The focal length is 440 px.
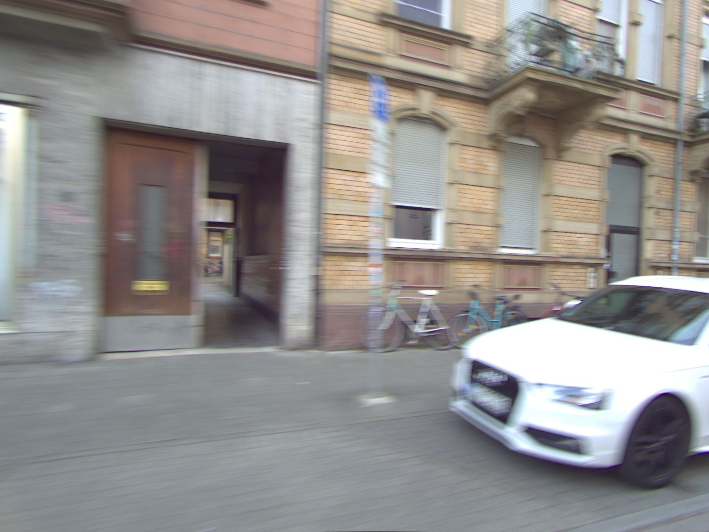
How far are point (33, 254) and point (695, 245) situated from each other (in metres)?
13.3

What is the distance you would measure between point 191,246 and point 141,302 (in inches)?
39.8

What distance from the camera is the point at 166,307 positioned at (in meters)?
6.43

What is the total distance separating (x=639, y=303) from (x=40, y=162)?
291 inches

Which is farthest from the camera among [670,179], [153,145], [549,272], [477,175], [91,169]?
[670,179]

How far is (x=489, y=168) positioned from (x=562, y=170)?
1797 mm

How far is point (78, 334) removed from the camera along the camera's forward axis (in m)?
5.75

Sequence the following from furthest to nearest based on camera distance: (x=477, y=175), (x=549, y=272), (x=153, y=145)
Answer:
(x=549, y=272) > (x=477, y=175) > (x=153, y=145)

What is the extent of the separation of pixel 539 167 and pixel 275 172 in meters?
5.08

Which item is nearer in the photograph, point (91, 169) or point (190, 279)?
point (91, 169)

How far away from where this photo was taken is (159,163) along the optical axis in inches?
251

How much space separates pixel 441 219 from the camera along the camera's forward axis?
25.5ft

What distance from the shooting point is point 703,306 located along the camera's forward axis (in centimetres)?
349

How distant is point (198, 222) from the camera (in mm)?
6626

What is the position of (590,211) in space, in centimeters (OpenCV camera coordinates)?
(487, -109, 876)

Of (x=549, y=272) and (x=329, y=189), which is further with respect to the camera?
(x=549, y=272)

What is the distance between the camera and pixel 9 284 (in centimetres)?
548

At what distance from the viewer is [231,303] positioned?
1282 centimetres

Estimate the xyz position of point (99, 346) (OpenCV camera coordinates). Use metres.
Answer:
(-3.46, 1.04, 6.11)

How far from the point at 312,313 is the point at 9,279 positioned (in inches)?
147

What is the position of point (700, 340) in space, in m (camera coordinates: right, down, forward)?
(2.70, 0.56, 3.27)

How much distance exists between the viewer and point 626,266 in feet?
31.7
